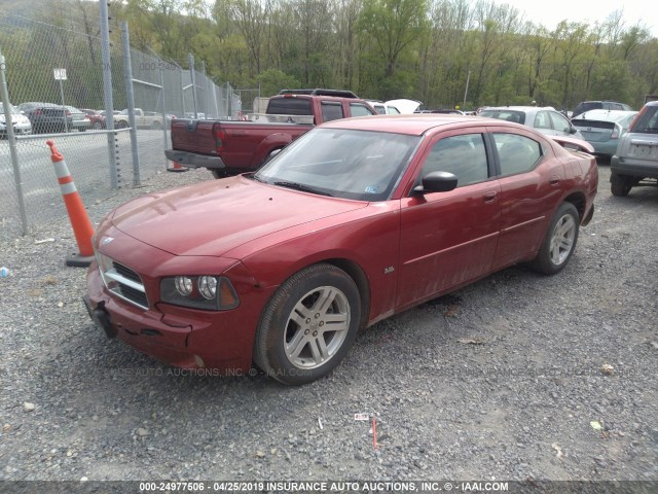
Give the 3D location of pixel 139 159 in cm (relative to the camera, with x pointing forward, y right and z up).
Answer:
(1012, -409, 189)

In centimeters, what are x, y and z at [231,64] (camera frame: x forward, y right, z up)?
(5284, -1094, 2055)

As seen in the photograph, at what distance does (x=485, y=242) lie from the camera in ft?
12.6

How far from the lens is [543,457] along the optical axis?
2.42 metres

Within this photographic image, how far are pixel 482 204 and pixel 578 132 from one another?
10.6 metres

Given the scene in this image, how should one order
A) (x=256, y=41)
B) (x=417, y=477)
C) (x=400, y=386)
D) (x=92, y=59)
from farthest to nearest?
(x=256, y=41)
(x=92, y=59)
(x=400, y=386)
(x=417, y=477)

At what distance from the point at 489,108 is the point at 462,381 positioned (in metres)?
11.9

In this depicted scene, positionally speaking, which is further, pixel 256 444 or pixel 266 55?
pixel 266 55

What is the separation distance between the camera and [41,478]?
2.21m

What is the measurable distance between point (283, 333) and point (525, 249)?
9.01ft

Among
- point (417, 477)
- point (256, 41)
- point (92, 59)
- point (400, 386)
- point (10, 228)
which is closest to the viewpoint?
point (417, 477)

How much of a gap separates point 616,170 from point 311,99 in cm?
581

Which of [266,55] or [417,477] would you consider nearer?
[417,477]

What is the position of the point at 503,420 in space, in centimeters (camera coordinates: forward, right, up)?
(269, 100, -99)

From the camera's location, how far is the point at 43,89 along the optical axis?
21.2ft

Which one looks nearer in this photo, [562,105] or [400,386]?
[400,386]

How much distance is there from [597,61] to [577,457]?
6537 cm

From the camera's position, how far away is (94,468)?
2.27m

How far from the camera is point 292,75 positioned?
50.3 m

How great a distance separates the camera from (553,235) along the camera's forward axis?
15.3 ft

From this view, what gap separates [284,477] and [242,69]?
56775 mm

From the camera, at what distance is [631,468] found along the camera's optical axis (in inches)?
93.1

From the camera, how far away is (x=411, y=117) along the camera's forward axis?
4.17 metres
